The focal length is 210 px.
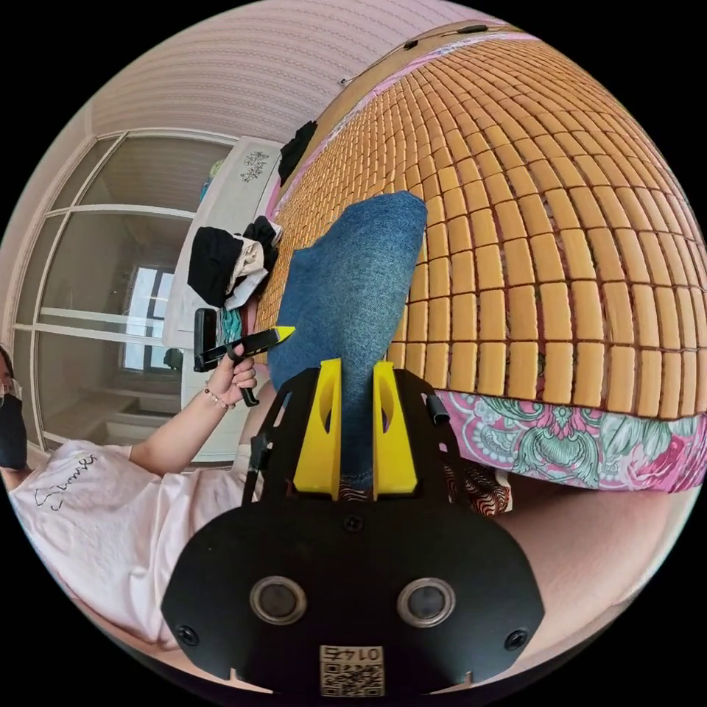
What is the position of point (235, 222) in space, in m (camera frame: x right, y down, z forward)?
(-0.902, -1.028, 1.183)

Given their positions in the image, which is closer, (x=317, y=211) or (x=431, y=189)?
(x=431, y=189)

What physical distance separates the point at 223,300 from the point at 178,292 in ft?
2.532

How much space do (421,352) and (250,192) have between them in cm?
189.6

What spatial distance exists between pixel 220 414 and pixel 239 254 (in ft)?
1.963

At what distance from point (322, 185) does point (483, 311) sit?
632 mm

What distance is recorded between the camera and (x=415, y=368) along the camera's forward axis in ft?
0.660

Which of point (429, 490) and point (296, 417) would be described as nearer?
point (429, 490)

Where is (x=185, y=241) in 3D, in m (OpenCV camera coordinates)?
(-1.199, -0.834, 1.010)

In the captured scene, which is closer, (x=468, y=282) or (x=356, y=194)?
(x=468, y=282)

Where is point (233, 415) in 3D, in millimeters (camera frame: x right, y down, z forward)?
(-958, 440, 1411)

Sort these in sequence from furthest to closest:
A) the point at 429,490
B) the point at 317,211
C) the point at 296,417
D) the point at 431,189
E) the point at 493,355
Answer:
the point at 317,211, the point at 431,189, the point at 493,355, the point at 296,417, the point at 429,490

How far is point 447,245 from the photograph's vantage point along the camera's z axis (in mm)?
176

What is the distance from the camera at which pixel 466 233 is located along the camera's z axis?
0.520 ft

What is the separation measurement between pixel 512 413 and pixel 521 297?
0.293 feet

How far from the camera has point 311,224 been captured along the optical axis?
0.501 meters

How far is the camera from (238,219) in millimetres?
1194

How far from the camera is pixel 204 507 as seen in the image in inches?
7.51

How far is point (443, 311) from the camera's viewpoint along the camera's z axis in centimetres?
17.9

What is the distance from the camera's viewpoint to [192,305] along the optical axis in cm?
109.2

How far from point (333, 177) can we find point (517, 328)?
596 mm

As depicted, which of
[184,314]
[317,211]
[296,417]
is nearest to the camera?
[296,417]

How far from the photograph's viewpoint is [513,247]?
4.88 inches
